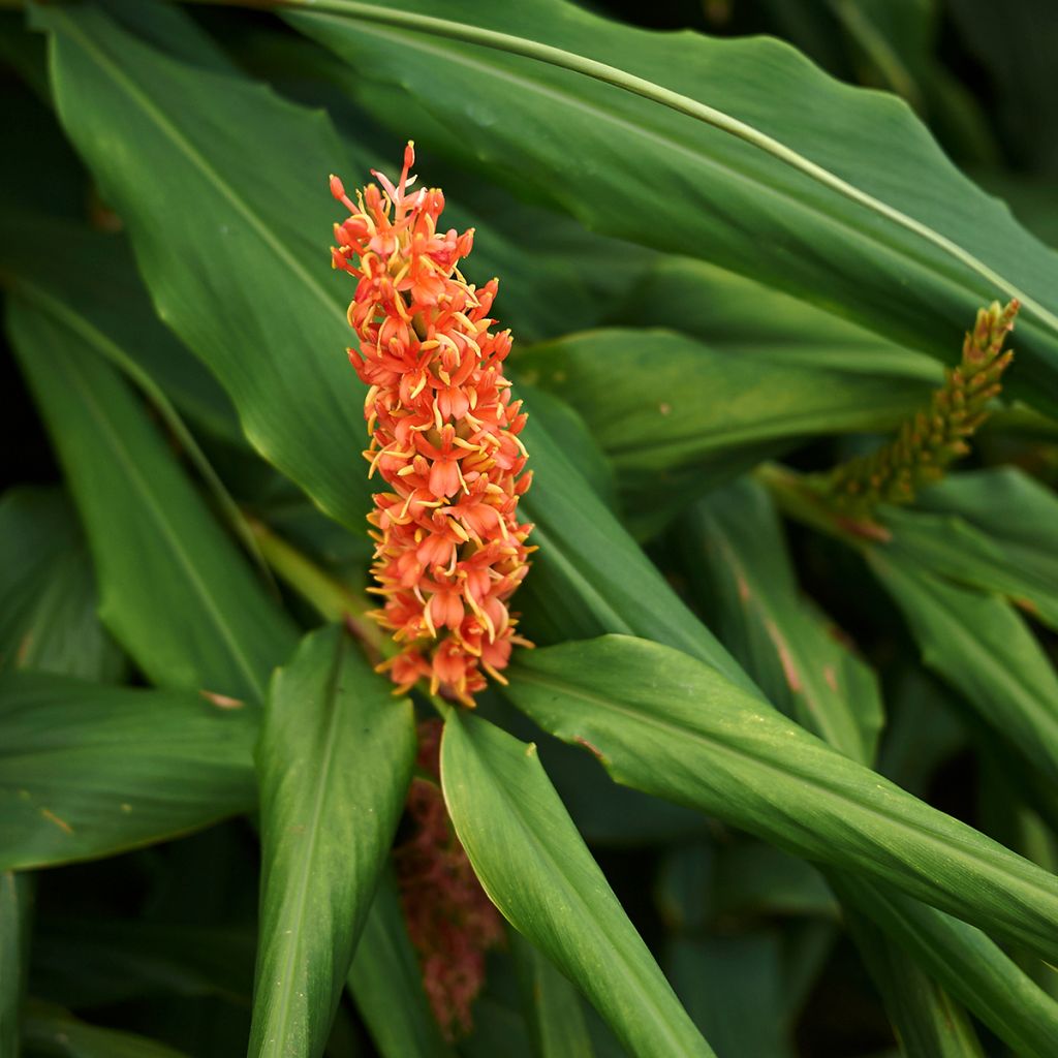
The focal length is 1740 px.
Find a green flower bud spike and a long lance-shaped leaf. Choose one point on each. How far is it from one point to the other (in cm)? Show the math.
Green flower bud spike: pixel (931, 426), depth ≈ 66.8 cm
Long lance-shaped leaf: pixel (148, 528), depth ≈ 71.5 cm
Difference across the image ≈ 31.4 cm
Depth difference = 71.5 - 66.8 = 4.7 cm
Straight-line distance = √(difference across the image² + depth difference²) = √(31.4² + 4.7²) = 31.7 cm
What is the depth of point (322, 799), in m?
0.573
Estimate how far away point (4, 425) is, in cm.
92.0
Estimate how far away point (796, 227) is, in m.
0.650
